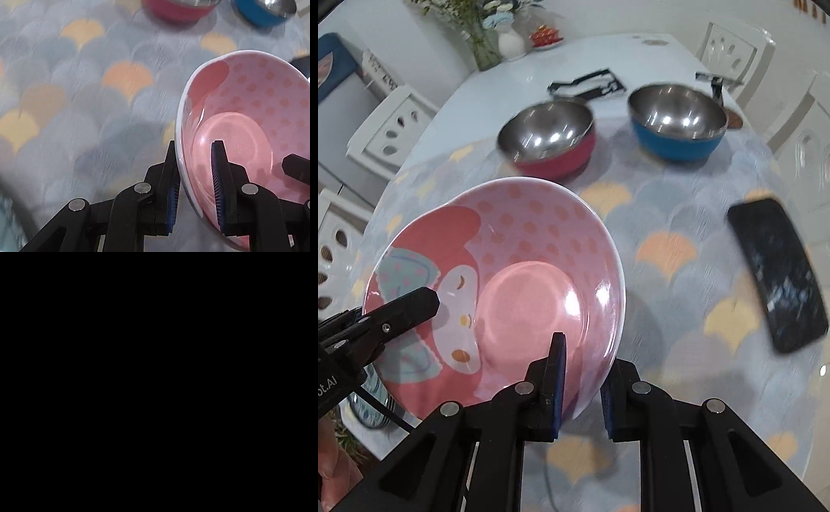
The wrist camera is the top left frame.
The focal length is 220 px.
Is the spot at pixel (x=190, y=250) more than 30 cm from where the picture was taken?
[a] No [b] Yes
[a]
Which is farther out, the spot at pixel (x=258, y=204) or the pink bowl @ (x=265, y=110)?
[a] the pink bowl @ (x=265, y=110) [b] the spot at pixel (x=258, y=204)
[a]
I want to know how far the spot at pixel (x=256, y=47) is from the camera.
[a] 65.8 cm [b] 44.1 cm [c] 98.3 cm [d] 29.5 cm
[d]
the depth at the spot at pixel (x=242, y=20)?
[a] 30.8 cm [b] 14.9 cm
[a]
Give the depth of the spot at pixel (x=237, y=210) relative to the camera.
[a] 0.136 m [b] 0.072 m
[b]
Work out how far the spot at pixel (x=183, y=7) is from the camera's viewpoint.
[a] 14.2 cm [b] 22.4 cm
[b]
